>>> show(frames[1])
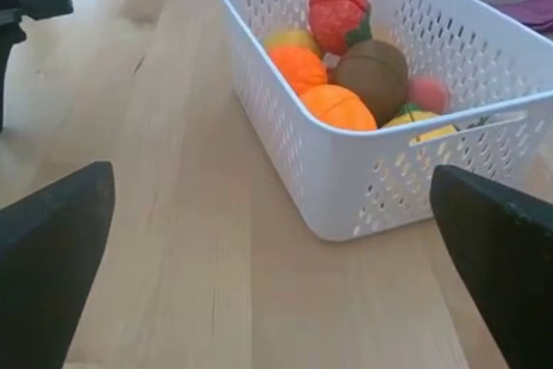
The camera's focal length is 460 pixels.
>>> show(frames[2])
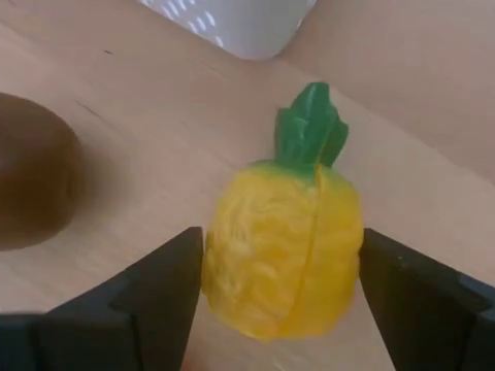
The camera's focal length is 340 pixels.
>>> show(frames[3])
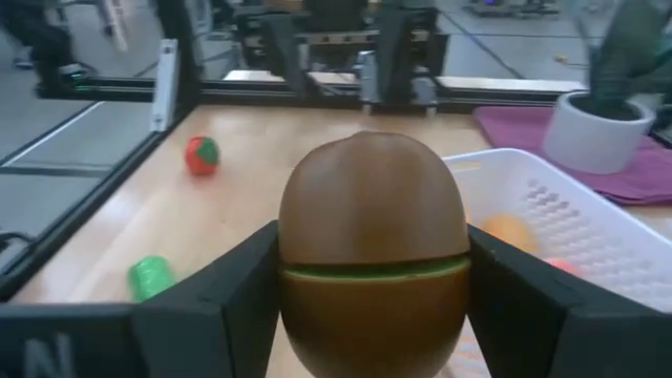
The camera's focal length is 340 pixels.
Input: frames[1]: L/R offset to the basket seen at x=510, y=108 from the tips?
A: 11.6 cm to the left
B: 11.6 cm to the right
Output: B: 11.6 cm to the right
